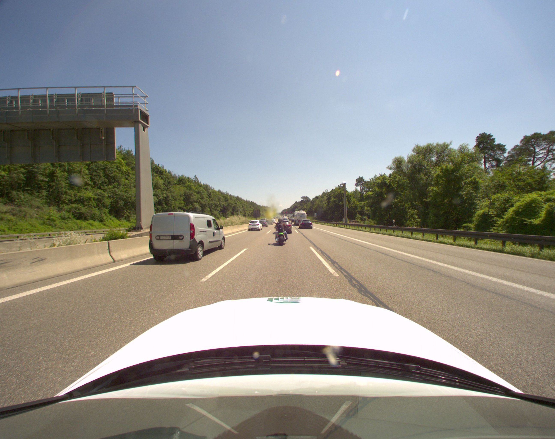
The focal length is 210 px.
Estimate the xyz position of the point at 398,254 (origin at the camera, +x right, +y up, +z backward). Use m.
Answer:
(4.80, -1.47, -8.53)

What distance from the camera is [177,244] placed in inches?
286

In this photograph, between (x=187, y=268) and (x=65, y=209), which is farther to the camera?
(x=65, y=209)

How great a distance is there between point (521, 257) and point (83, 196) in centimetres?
5056

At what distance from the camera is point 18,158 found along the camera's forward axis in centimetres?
1238

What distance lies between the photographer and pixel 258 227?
28.6m

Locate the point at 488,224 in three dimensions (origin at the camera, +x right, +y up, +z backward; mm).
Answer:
(18341, -583, -18391)

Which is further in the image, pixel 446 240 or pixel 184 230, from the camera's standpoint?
pixel 446 240

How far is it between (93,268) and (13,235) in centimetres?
2332

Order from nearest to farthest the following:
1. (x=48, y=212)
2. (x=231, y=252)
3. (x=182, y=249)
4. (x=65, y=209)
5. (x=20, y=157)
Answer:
(x=182, y=249) → (x=231, y=252) → (x=20, y=157) → (x=48, y=212) → (x=65, y=209)

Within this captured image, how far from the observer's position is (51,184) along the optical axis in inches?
1252

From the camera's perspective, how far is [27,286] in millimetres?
5167

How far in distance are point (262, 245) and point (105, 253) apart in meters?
7.14

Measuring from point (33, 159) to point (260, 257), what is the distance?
50.1 ft

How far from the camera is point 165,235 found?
23.8 ft

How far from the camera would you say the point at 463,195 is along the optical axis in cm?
2316

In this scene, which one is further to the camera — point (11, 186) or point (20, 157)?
point (11, 186)

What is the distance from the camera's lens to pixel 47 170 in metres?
33.4

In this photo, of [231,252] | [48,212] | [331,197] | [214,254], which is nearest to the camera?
[214,254]

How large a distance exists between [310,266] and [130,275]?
5354 mm

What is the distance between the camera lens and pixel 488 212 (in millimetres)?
18464

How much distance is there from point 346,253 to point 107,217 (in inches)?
1777

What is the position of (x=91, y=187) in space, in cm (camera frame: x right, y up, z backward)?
(-3354, 536, -3665)
